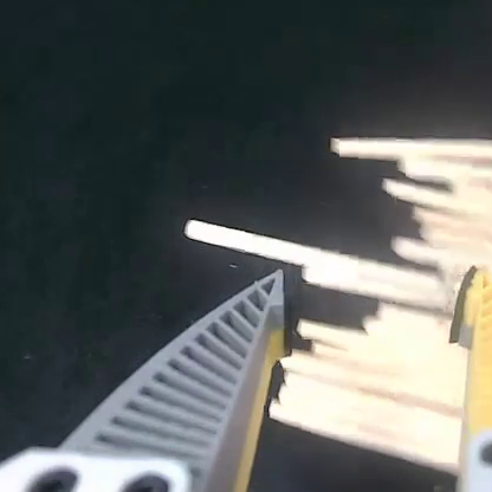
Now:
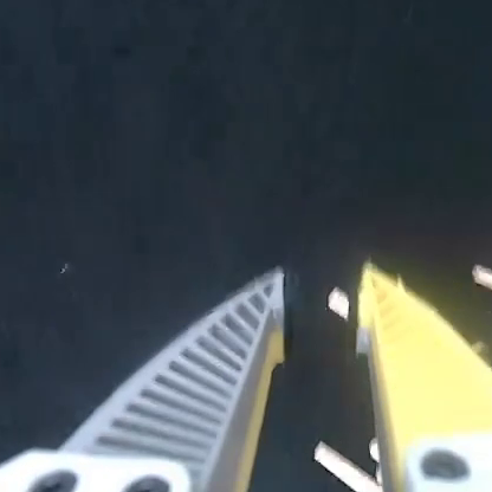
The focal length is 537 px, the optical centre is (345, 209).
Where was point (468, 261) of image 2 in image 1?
[327, 134]
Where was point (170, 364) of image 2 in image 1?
on the gripper
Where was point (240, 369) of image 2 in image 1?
on the gripper
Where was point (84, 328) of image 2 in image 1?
out of view
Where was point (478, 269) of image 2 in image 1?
[339, 138]
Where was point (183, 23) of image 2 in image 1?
out of view
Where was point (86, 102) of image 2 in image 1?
out of view
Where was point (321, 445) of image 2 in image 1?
hidden
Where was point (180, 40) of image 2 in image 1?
out of view
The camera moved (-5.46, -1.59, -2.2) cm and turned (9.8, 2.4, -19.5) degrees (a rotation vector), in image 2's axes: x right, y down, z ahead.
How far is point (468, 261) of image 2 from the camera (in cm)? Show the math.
Match in image 1: (327, 134)
Lens distortion: small
With the camera's turn undone = (327, 134) rotated by (-9.8, -2.4, 19.5) degrees = (316, 219)
Disparity in x = 316 − 468 = -152 px
Pixels from centre = 316 − 345 = -29 px
Depth = (focal length × move right − pixels from centre × move ahead) / disparity = (537 × (-5.46) − (-29) × (-2.2)) / (-152) = (-2932.02 − 63.8) / (-152) = -2995.82 / (-152) = 19.7 cm
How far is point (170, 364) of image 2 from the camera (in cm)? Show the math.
Match in image 1: it moves with the camera, so can't triangulate
Depth ≈ 9.7 cm
